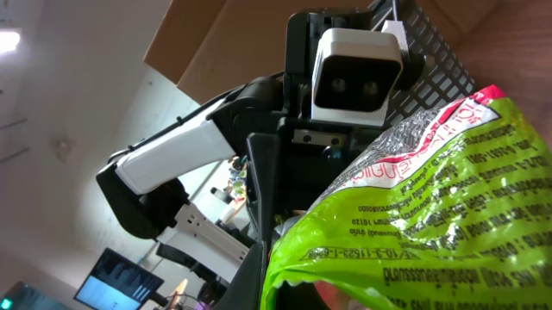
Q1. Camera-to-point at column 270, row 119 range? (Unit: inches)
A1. 10.2 in, roughly.

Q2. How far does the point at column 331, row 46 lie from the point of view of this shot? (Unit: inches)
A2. 5.7 in, roughly.

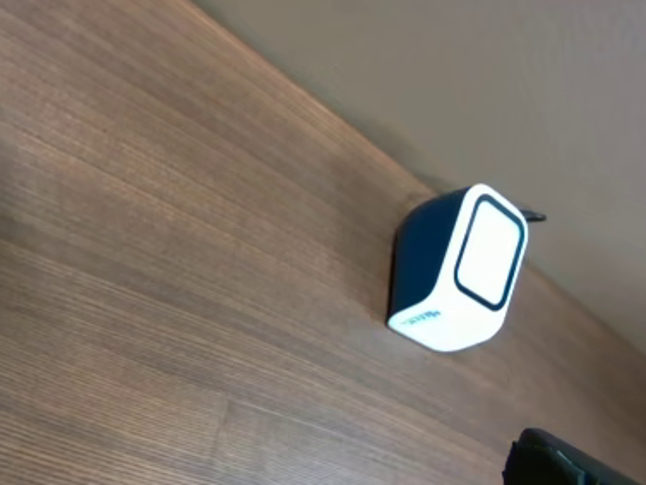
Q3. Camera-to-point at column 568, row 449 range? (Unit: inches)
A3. 3.5 in, roughly.

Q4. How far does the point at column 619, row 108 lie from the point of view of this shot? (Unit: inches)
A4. 19.5 in, roughly.

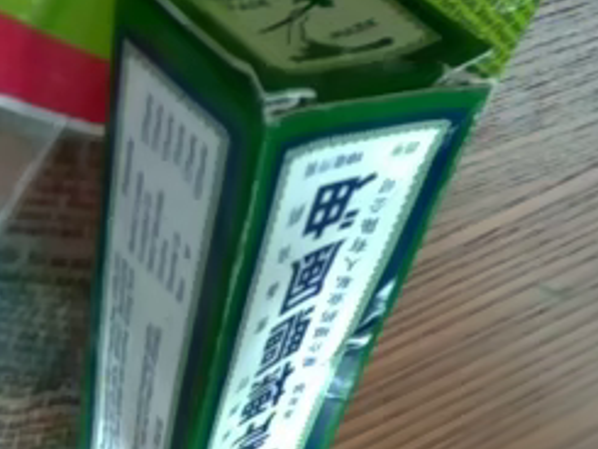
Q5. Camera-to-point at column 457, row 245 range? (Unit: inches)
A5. 7.2 in, roughly.

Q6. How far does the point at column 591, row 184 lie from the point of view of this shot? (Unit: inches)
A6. 7.3 in, roughly.

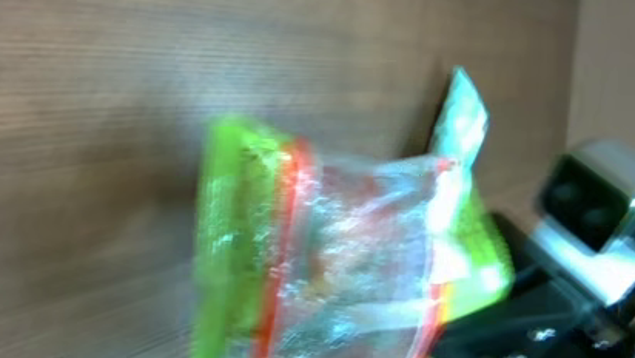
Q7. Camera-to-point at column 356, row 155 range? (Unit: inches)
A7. 15.6 in, roughly.

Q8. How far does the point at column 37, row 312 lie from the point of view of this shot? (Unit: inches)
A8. 8.6 in, roughly.

